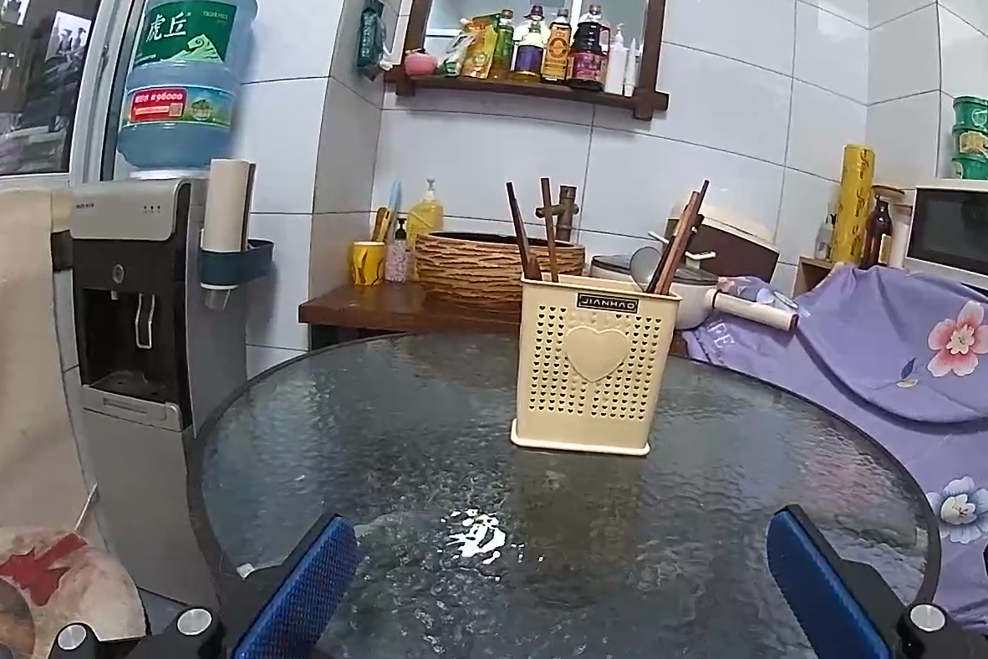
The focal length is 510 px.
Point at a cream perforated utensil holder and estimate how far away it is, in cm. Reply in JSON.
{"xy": [594, 340], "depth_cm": 44.7}
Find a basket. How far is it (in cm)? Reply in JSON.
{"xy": [464, 268], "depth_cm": 98.6}
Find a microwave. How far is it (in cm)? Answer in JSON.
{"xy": [984, 234], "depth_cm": 79.8}
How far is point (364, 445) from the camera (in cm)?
43.5
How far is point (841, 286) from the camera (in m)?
1.172
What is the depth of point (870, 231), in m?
1.131
